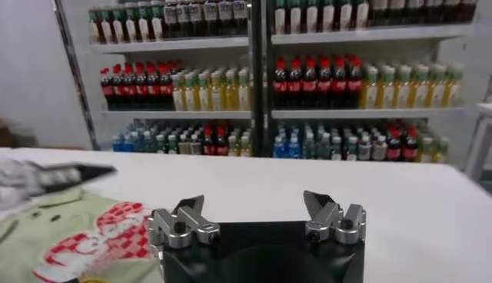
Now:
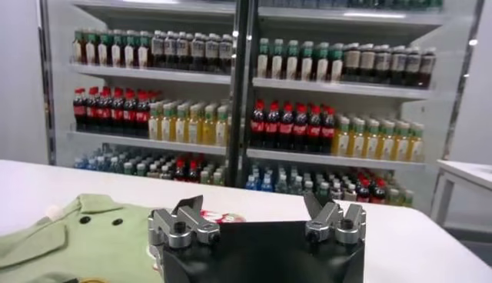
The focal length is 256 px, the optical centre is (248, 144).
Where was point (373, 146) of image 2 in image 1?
[405, 95]
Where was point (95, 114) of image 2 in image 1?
[122, 92]
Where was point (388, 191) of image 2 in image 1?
[421, 141]
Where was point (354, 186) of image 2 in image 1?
[383, 138]
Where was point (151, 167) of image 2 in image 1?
[181, 137]
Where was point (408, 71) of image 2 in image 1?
[447, 5]
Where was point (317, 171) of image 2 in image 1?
[344, 126]
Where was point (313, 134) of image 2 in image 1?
[338, 88]
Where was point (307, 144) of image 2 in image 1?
[332, 99]
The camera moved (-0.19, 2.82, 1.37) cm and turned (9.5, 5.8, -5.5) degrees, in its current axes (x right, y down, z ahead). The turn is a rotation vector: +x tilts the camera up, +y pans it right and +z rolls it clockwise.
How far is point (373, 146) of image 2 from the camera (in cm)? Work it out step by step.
Match in image 1: (405, 95)
Lens distortion: small
Without the rotation = (405, 95) rotated by (-9.5, -5.8, 5.5) degrees = (371, 152)
Parallax in y = 152 - 146 = 6 px, too small to triangulate
Depth by eye ~ 125.9 cm
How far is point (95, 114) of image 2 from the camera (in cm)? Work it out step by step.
Match in image 1: (122, 92)
Lens distortion: small
Without the rotation = (122, 92) rotated by (-9.5, -5.8, 5.5) degrees = (95, 120)
Parallax in y = 120 - 114 = 6 px, too small to triangulate
Depth by eye ~ 136.6 cm
